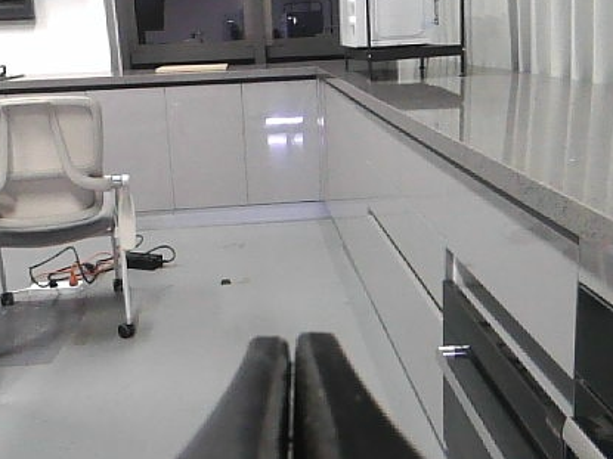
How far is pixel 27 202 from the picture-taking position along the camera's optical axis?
8.039 ft

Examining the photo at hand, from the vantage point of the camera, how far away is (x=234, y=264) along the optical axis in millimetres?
3291

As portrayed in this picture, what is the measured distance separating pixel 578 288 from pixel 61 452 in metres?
1.446

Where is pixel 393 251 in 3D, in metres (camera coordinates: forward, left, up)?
(2.092, -0.248, -0.061)

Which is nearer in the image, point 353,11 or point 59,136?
point 59,136

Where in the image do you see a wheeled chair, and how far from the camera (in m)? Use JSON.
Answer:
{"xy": [43, 188], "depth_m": 2.443}

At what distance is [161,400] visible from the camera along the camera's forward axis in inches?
82.40

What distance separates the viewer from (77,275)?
318.9 centimetres

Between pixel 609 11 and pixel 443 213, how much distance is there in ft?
3.209

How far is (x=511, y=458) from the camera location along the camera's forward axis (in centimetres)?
111.3

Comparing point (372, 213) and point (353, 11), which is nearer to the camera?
point (372, 213)

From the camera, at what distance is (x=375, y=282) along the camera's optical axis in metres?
2.484

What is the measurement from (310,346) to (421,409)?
185.5cm

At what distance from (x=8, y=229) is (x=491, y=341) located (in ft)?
5.701

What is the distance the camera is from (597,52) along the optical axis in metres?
2.098

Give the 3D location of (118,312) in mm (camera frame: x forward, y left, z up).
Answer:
(2792, 715, -314)

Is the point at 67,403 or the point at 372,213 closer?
the point at 67,403

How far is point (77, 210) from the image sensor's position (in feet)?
8.228
